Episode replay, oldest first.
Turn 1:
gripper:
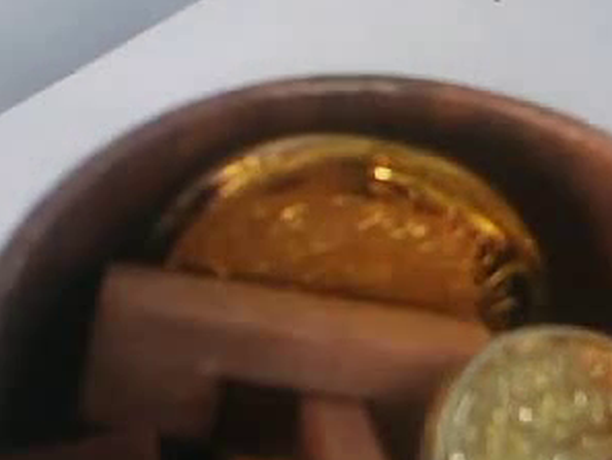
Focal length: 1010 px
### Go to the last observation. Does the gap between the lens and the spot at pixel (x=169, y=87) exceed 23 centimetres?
yes

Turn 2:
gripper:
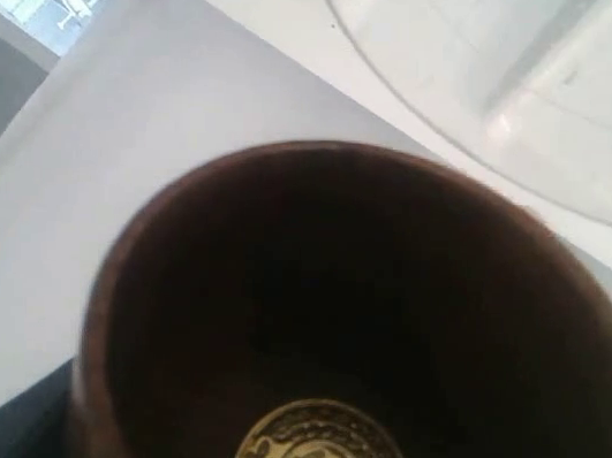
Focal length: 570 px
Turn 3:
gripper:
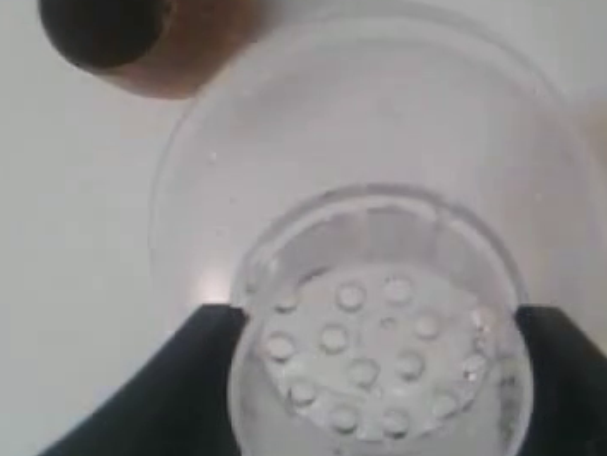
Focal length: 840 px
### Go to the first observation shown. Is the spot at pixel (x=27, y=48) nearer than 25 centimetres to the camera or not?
no

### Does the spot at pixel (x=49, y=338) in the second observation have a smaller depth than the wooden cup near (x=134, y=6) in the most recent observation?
no

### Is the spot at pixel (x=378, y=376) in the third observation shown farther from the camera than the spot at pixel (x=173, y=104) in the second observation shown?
no

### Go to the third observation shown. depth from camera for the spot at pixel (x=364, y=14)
37.7 centimetres

